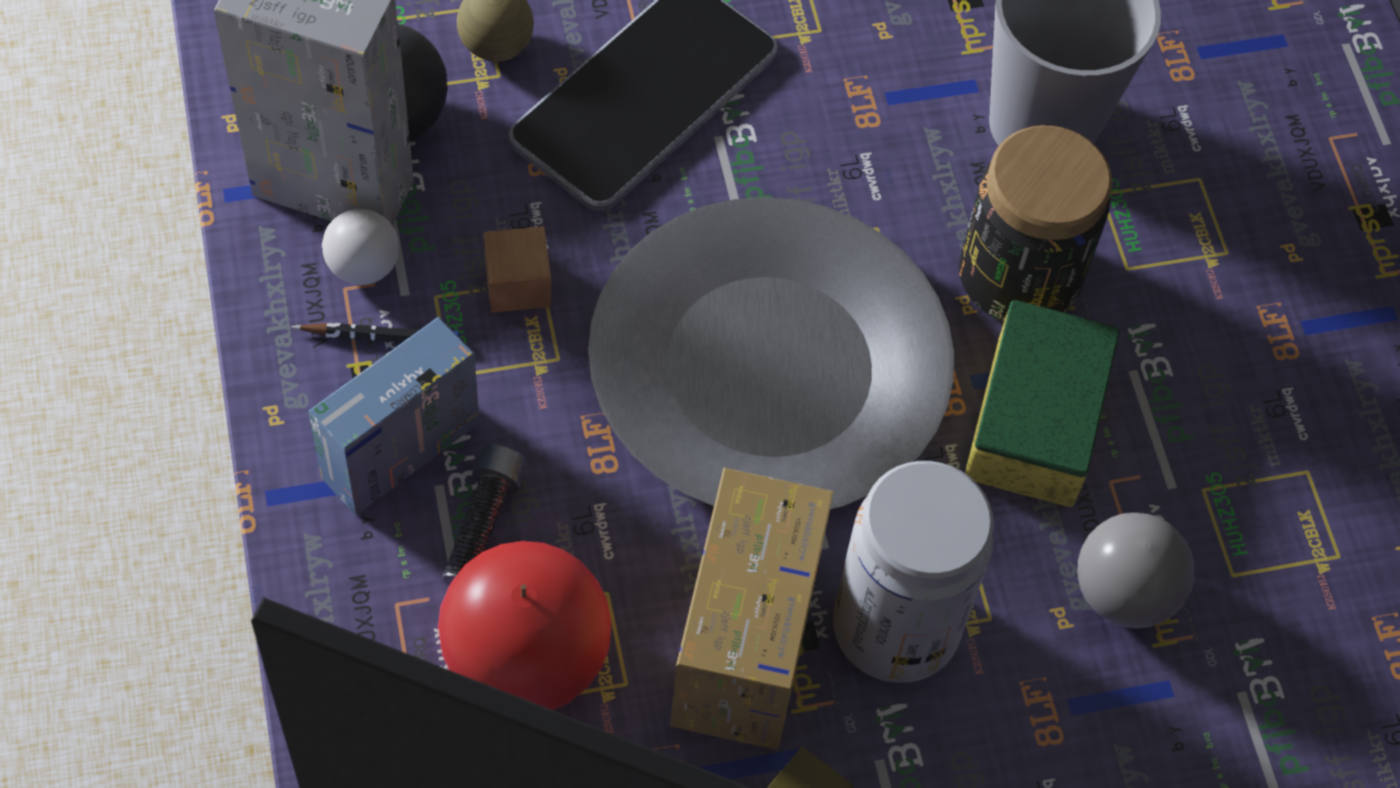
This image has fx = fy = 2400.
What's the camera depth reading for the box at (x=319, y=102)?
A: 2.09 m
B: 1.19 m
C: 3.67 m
B
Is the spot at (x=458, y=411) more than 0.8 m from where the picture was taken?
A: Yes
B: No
A
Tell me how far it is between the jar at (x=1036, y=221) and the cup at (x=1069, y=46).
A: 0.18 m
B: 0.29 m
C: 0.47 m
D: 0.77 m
A
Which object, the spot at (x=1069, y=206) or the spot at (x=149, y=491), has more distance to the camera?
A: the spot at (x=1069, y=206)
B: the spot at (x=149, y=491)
B
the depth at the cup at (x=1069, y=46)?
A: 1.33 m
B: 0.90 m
A
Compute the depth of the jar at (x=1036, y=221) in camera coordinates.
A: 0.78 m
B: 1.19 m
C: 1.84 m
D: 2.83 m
B
